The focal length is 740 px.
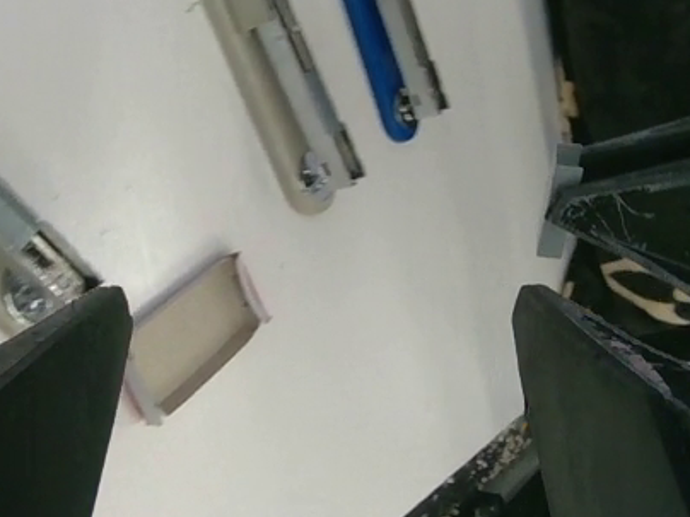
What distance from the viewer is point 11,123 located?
274 mm

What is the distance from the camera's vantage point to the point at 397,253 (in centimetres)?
46.9

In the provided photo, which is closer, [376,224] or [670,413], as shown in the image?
[670,413]

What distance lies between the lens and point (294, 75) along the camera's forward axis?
36.0cm

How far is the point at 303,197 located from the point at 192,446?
0.137 metres

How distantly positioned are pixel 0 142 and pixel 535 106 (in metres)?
0.480

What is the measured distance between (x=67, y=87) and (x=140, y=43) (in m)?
0.045

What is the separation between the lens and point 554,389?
123 millimetres

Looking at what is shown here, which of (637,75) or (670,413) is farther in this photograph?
(637,75)

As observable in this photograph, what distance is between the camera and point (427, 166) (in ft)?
1.649

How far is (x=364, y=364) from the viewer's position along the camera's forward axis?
43.9 centimetres

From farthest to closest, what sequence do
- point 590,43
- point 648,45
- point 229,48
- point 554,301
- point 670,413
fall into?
point 590,43
point 648,45
point 229,48
point 554,301
point 670,413

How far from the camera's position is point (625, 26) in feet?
1.939

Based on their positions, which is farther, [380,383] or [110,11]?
[380,383]

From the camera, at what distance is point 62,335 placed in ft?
0.366

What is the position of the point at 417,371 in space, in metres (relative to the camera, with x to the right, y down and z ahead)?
(0.046, 0.072, 0.482)

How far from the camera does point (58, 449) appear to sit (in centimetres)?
11.0

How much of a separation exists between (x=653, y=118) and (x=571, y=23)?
11.4 cm

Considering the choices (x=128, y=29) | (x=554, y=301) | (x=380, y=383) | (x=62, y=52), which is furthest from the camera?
(x=380, y=383)

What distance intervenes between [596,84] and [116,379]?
584 millimetres

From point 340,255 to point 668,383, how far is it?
13.19 inches

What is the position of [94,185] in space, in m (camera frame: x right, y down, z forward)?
(-0.104, -0.031, 0.302)

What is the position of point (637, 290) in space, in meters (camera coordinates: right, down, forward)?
(0.254, 0.027, 0.647)
